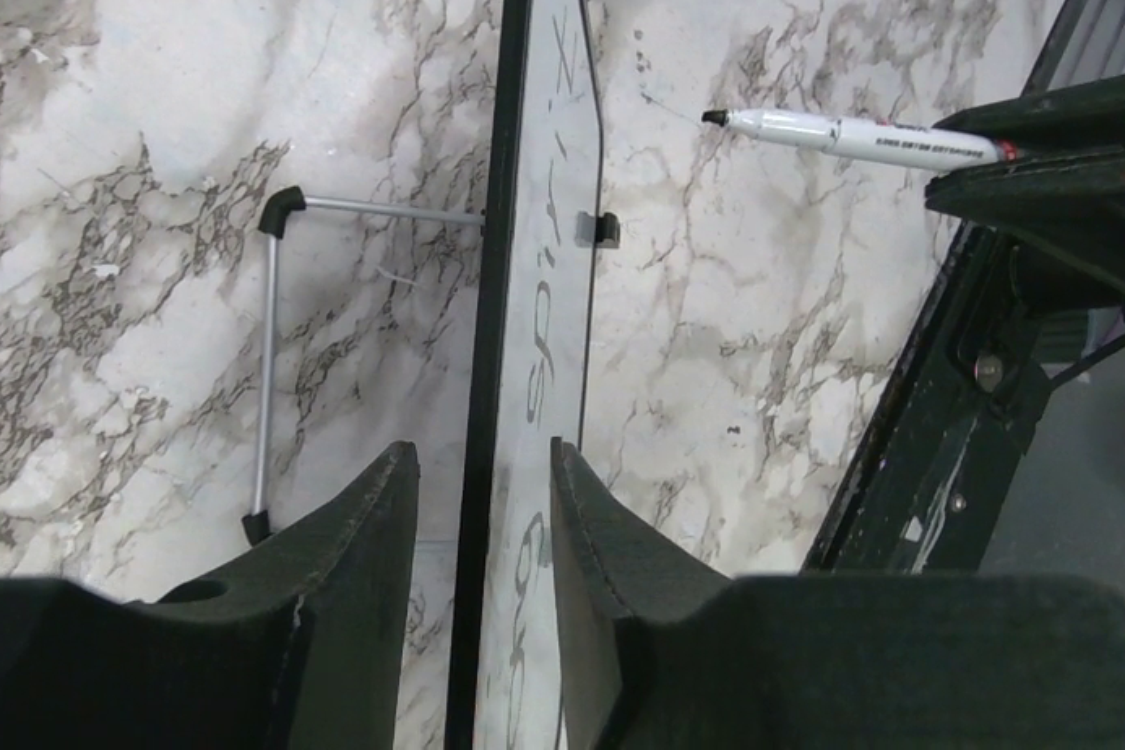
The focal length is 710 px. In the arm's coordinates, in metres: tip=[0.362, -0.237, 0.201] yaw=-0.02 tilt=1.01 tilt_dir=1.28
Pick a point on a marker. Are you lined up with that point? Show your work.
Marker: at (846, 133)
Where the gripper would land if lowered vertically: (482, 457)
Gap right in the image ≈ 0.090 m
Gap up in the image ≈ 0.079 m
Image right, in the arm's axes = (cos(yaw), sin(yaw)) = (cos(-0.02), sin(-0.02)) = (1.000, -0.020)
Image up, in the arm's axes = (-sin(yaw), cos(yaw)) = (0.020, 1.000)
Move = gap right × image right + gap up × image up = 0.090 × (1.000, -0.020) + 0.079 × (0.020, 1.000) = (0.092, 0.077) m
Target = tip + move = (0.362, -0.237) + (0.092, 0.077) = (0.454, -0.160) m
Length of the move = √(0.092² + 0.077²) = 0.120 m
Lined up (within 0.02 m)? 0.120 ≥ 0.02, so no
